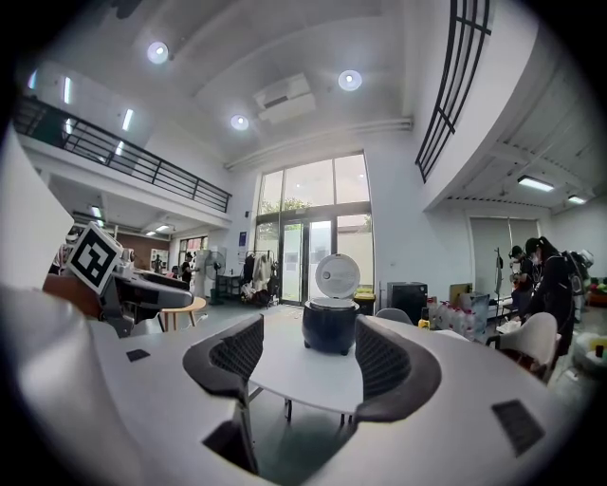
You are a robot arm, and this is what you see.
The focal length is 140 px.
closer to camera (the cooker located at (330, 327) vs the surface at (213, 231)): the cooker located at (330, 327)
measured depth of the surface at (388, 149): 12ft
farther from viewpoint the surface at (285, 321) vs the surface at (287, 165): the surface at (287, 165)
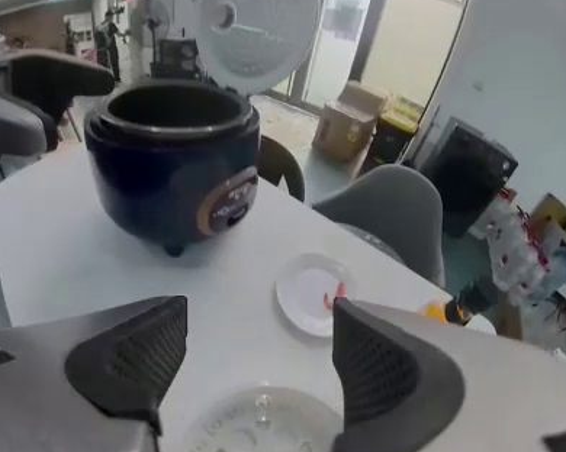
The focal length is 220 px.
closer to camera (the surface at (263, 18) vs the surface at (363, 91)): the surface at (263, 18)
measured depth of the surface at (245, 91): 1ft
farther from viewpoint the surface at (222, 115) vs the surface at (379, 3): the surface at (379, 3)
